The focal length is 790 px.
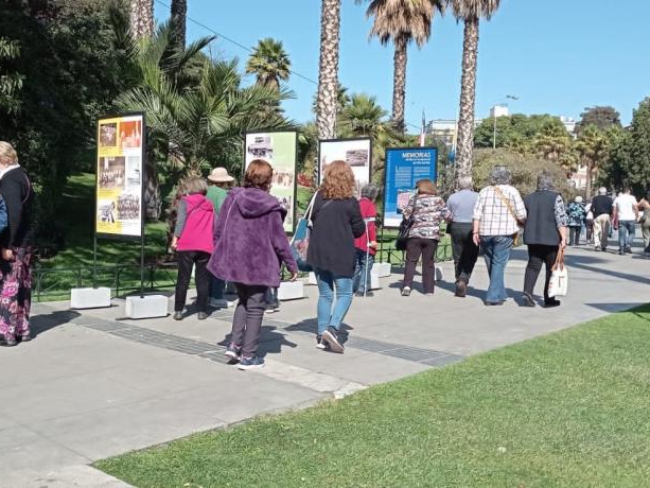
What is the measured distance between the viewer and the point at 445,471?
4.19 m

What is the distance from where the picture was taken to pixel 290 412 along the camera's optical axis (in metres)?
5.32

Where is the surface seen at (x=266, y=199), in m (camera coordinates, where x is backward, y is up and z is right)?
(-6.52, 0.37, -0.49)

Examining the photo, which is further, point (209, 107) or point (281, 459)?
point (209, 107)

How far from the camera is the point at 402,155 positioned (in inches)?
528

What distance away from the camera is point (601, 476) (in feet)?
13.9

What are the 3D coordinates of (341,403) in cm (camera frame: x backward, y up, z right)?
(-553, -112, 12)

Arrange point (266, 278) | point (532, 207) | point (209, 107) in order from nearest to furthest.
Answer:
point (266, 278) → point (532, 207) → point (209, 107)

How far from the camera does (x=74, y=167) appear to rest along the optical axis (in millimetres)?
18893

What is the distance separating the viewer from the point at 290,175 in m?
11.1

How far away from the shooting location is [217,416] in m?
5.12

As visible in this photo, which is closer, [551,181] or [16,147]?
[551,181]

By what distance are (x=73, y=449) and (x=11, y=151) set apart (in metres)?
3.69

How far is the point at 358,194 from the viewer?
1214 cm

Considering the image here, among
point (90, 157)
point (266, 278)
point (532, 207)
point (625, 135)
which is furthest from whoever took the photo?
point (625, 135)

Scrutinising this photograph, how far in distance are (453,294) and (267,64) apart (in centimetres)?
2998

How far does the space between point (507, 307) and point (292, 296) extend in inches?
112

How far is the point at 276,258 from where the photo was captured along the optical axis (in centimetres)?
657

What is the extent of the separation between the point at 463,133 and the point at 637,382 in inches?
940

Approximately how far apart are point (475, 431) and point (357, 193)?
7.76 metres

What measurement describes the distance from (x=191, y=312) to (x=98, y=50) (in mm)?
8145

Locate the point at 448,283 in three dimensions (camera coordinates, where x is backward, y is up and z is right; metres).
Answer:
(-13.21, -0.66, 2.03)

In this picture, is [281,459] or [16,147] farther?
[16,147]
